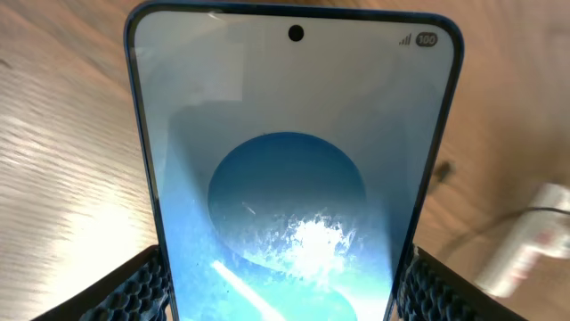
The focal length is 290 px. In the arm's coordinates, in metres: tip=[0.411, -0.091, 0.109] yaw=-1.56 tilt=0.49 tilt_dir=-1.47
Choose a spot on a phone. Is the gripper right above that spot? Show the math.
Phone: at (294, 96)
Where the gripper would land: (284, 263)
Offset right in the image: about -0.002 m
Offset up in the image: about 0.057 m
Image right, in the arm's axes = (cos(yaw), sin(yaw)) = (cos(-1.56), sin(-1.56)) = (0.011, -1.000)
Image up, in the arm's axes = (-sin(yaw), cos(yaw)) = (1.000, 0.011)
Move = offset right * image right + offset up * image up = -0.002 * (0.011, -1.000) + 0.057 * (1.000, 0.011) = (0.057, 0.003) m
New position = tip + move = (0.411, -0.091) + (0.057, 0.003) = (0.468, -0.088) m
Distance to move = sqrt(0.057^2 + 0.003^2) = 0.057 m
Lined up (within 0.02 m)? 0.057 >= 0.02, so no
